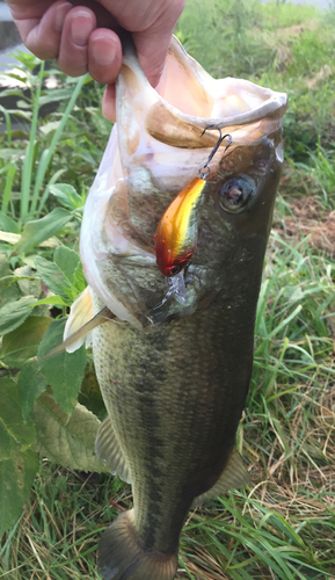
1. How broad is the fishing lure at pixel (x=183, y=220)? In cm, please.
1.9 centimetres
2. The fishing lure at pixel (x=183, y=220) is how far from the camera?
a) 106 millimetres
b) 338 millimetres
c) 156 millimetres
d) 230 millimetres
b
